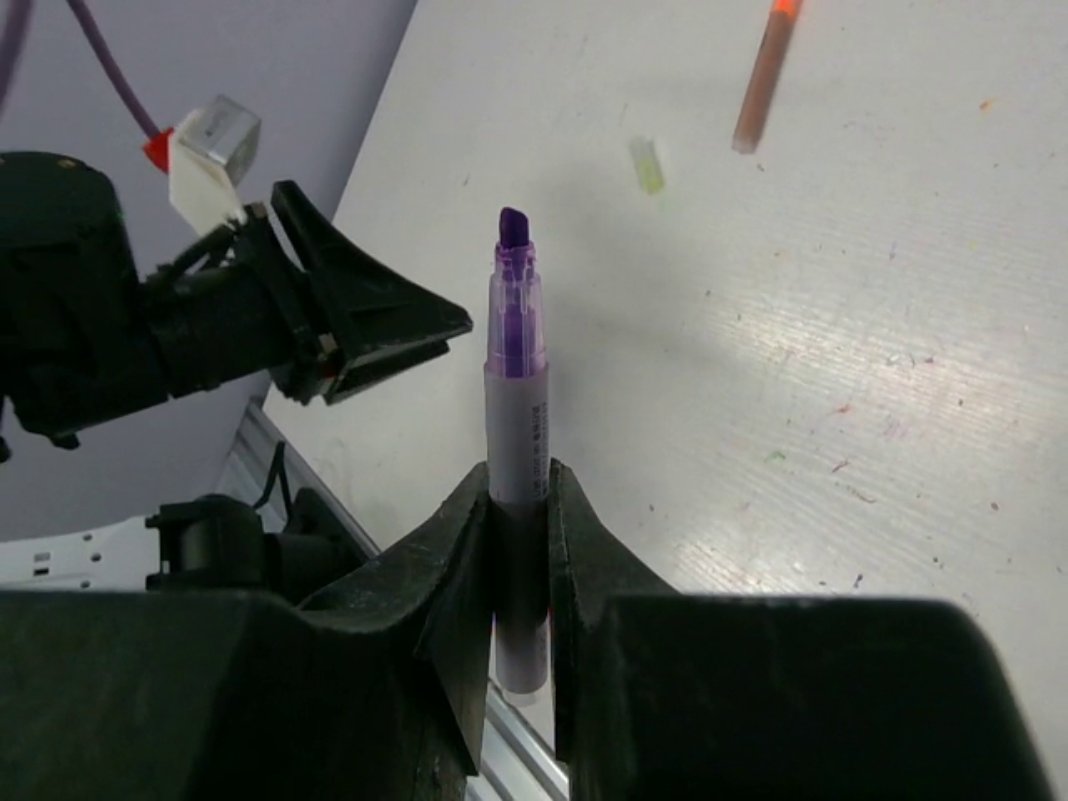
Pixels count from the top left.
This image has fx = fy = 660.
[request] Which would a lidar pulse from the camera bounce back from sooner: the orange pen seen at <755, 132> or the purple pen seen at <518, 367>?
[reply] the purple pen
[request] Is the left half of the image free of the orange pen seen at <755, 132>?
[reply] yes
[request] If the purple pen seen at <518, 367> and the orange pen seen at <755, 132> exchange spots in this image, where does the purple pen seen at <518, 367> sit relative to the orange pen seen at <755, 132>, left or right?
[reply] right
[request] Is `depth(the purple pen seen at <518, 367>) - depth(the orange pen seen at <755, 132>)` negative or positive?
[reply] negative
